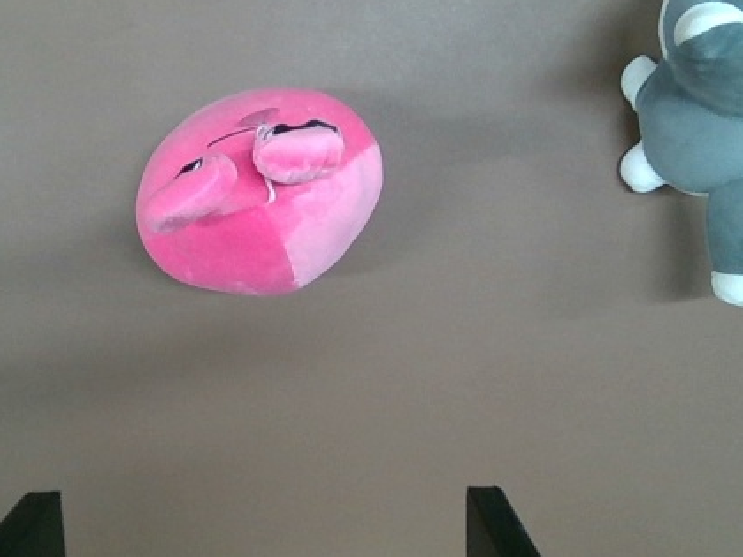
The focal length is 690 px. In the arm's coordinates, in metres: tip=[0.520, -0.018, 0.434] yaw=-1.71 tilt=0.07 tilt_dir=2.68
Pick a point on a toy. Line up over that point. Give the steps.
Toy: at (259, 191)
Going straight down, the gripper lands at: (301, 257)
Gap right in the picture ≈ -0.025 m
Gap up in the picture ≈ 0.048 m
Picture right, in the arm's axes = (cos(yaw), sin(yaw)) = (cos(-1.71), sin(-1.71)) = (-0.139, -0.990)
Picture up, in the arm's axes = (-sin(yaw), cos(yaw)) = (0.990, -0.139)
Move = gap right × picture right + gap up × picture up = -0.025 × (-0.139, -0.990) + 0.048 × (0.990, -0.139) = (0.051, 0.018) m
Target = tip + move = (0.520, -0.018) + (0.051, 0.018) = (0.571, 0.000) m
Length of the move = √(0.051² + 0.018²) = 0.054 m
Lined up before moving (within 0.02 m)? 0.054 ≥ 0.02, so no
